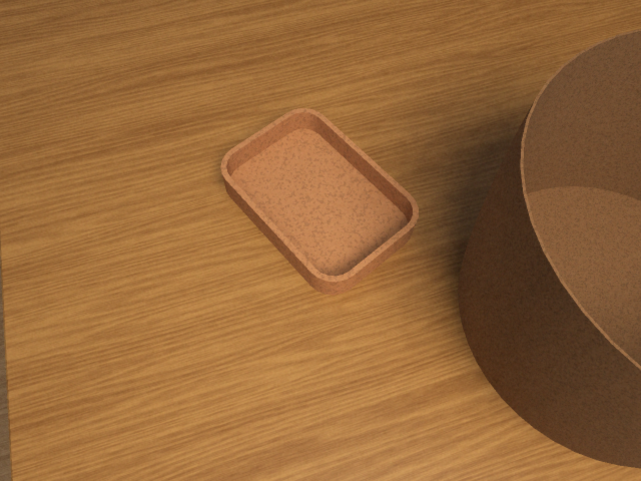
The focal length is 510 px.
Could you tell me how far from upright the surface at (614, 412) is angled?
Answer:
~2°
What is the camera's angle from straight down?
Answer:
~27°
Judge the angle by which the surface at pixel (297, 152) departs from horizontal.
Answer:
~0°
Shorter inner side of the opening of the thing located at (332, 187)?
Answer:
~95 mm
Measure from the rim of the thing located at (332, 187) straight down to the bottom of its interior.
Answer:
~22 mm
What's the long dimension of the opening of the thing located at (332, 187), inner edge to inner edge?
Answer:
~141 mm
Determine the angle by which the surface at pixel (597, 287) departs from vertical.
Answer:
~90°
